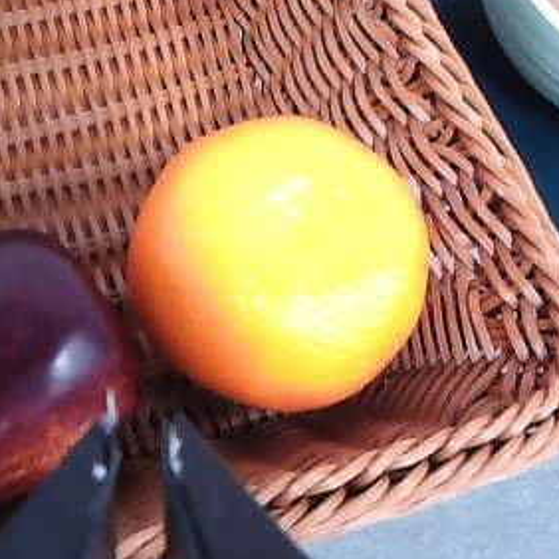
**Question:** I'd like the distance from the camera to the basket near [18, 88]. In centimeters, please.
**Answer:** 30.0

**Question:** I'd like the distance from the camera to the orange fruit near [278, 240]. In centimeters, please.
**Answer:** 21.1

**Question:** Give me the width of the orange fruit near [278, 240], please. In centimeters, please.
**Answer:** 7.3

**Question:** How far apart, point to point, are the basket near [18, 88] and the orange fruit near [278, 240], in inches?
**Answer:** 5.0

